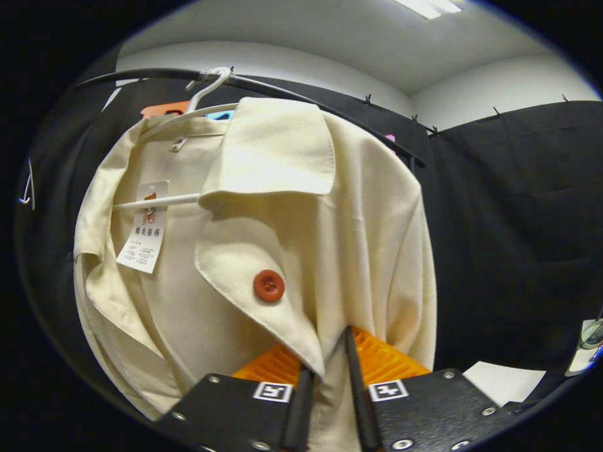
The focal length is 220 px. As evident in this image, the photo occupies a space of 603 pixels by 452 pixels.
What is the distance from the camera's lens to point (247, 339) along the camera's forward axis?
0.453 ft

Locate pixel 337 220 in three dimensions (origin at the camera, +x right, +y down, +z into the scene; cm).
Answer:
(2.3, -0.4, 13.3)

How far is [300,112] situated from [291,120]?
0.041 feet

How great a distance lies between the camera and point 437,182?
1.126m

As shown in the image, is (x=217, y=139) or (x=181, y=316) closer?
(x=181, y=316)

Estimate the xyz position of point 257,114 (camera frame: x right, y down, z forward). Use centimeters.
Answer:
(-3.6, -9.4, 13.7)

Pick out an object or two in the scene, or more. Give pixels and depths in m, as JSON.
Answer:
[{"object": "cream shirt", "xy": [299, 239], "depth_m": 0.137}]

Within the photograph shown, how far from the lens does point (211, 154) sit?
17.5 centimetres

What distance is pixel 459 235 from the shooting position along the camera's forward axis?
0.982 meters

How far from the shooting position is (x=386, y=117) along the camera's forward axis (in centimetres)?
104.1

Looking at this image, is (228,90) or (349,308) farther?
(228,90)

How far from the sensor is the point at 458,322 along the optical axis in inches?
33.16

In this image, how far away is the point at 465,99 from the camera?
1196 mm

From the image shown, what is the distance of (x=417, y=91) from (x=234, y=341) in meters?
2.968

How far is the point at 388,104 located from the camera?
1816 mm

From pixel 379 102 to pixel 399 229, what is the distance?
7.641ft

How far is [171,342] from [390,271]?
7.76 inches

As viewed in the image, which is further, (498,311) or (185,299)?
(498,311)
